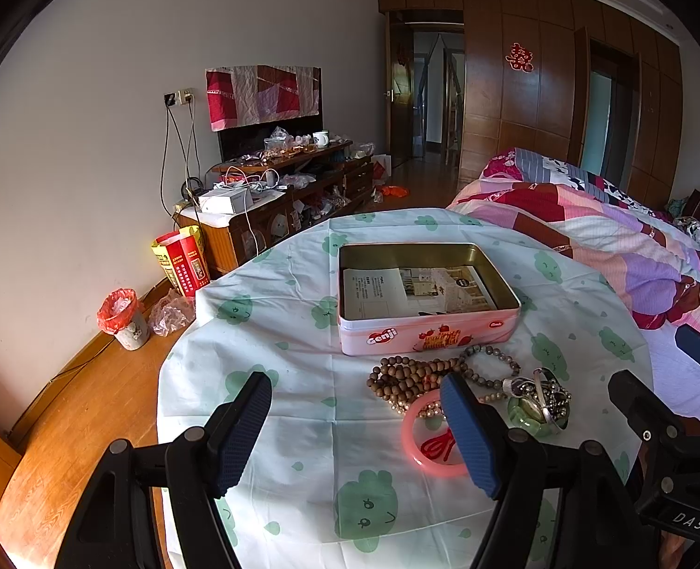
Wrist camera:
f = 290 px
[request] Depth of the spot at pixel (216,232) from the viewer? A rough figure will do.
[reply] Roughly 48 inches.
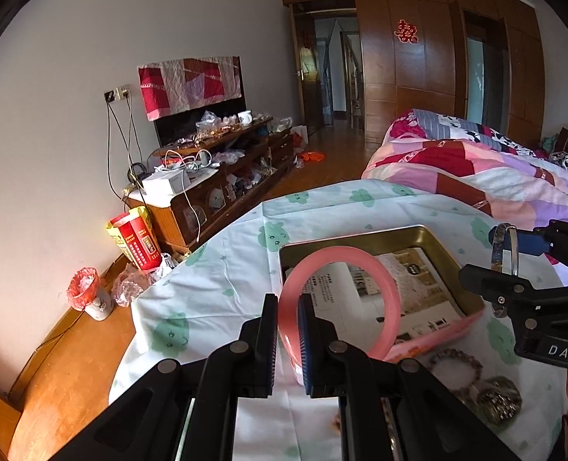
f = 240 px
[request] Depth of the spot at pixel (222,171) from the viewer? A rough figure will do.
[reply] Roughly 52 inches.
